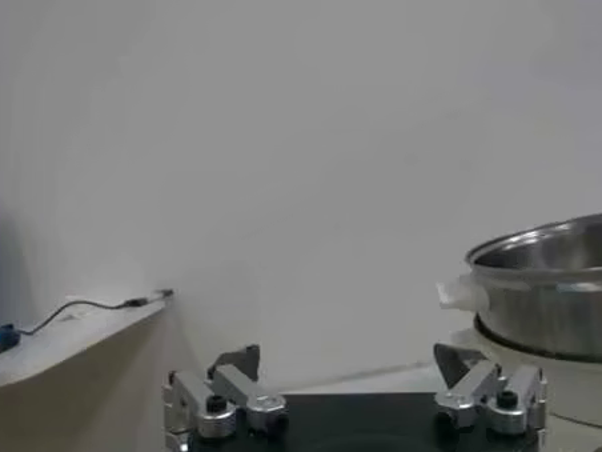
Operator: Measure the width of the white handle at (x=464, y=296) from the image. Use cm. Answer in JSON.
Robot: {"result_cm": 5}
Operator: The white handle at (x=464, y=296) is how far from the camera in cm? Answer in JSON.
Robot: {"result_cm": 42}
